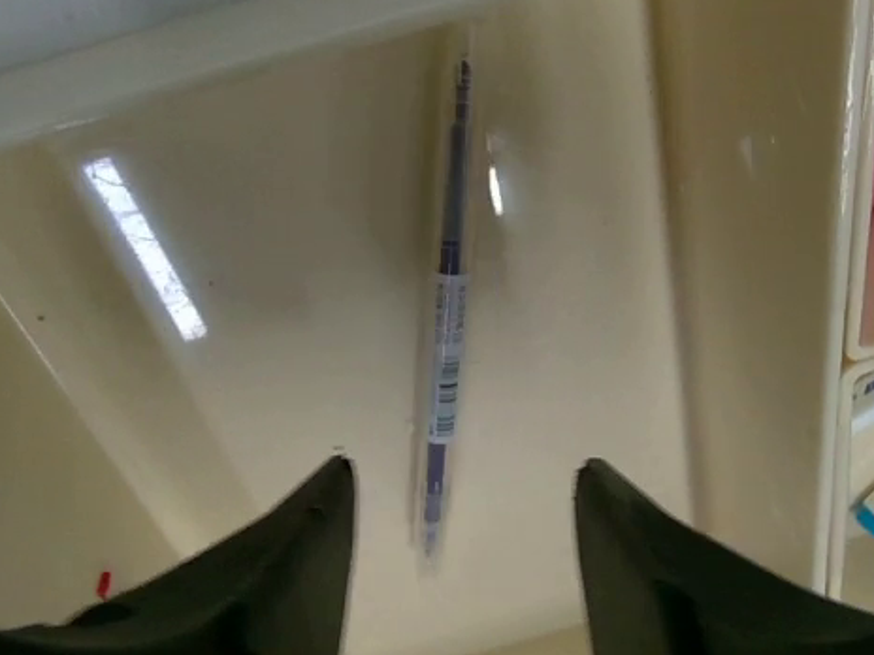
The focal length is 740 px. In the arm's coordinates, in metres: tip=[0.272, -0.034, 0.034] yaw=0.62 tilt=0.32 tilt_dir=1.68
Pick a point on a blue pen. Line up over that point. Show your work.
Blue pen: pixel (451, 271)
Where the gripper would land: (435, 352)
Offset right in the picture ≈ 0.004 m
Offset up in the picture ≈ 0.023 m
Picture right, in the arm's axes = (cos(yaw), sin(yaw)) = (cos(0.62), sin(0.62)) = (0.814, 0.581)
Picture up, in the arm's axes = (-sin(yaw), cos(yaw)) = (-0.581, 0.814)
Move = offset right × picture right + offset up × picture up = 0.004 × (0.814, 0.581) + 0.023 × (-0.581, 0.814) = (-0.010, 0.021) m
Goal = tip + move = (0.272, -0.034) + (-0.010, 0.021) = (0.262, -0.013) m
Distance to move = √((-0.010)² + 0.021²) = 0.023 m
Already lined up (within 0.02 m)? 0.023 ≥ 0.02, so no
